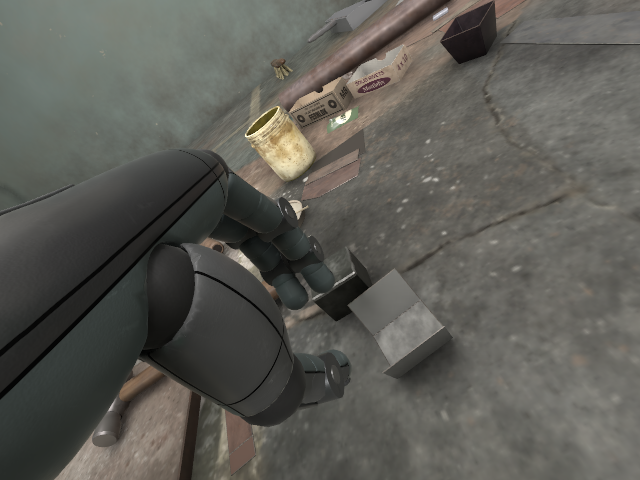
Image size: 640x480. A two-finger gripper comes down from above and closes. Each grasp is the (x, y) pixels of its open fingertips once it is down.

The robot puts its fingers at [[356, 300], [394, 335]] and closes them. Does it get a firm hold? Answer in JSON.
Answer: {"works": false, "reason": "blocked"}

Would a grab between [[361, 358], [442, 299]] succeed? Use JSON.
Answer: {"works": false, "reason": "misses"}

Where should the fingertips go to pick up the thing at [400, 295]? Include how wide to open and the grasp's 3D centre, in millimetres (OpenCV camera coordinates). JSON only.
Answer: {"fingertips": [[359, 329], [414, 280]], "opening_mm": 69, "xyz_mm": [63, 61, 332]}

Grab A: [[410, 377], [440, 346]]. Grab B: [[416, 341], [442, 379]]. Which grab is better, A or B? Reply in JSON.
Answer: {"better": "B", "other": "too_narrow"}

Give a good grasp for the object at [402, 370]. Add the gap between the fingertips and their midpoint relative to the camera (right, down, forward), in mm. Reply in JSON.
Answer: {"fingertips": [[414, 345], [437, 379]], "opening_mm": 34, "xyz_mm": [82, 94, 272]}

